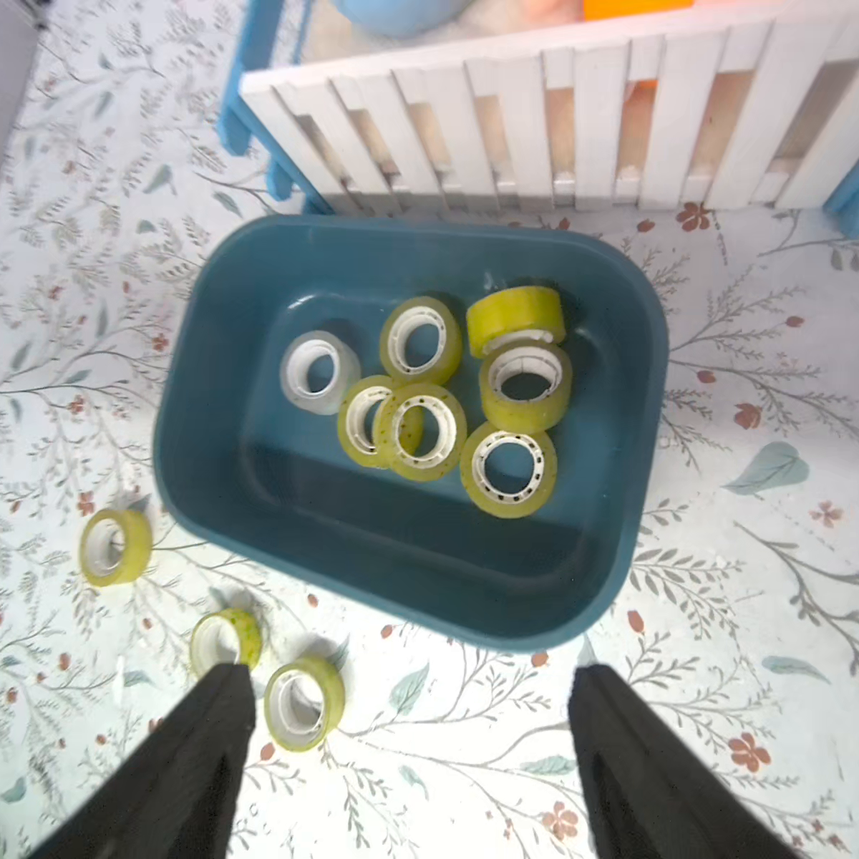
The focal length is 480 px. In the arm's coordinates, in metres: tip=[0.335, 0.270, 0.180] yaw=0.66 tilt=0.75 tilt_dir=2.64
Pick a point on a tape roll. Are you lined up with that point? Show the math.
Tape roll: pixel (303, 699)
Going straight down, the gripper lands at: (516, 603)
Gap right in the picture ≈ -0.131 m
Gap up in the picture ≈ -0.061 m
Picture right, in the arm's axes = (cos(yaw), sin(yaw)) = (cos(0.66), sin(0.66)) = (0.790, 0.613)
Picture up, in the arm's axes = (-sin(yaw), cos(yaw)) = (-0.613, 0.790)
Move = gap right × picture right + gap up × picture up = -0.131 × (0.790, 0.613) + (-0.061) × (-0.613, 0.790) = (-0.066, -0.128) m
Goal = tip + move = (0.335, 0.270) + (-0.066, -0.128) = (0.269, 0.142) m
Length of the move = √((-0.066)² + (-0.128)²) = 0.144 m
Lined up (within 0.02 m)? 0.144 ≥ 0.02, so no
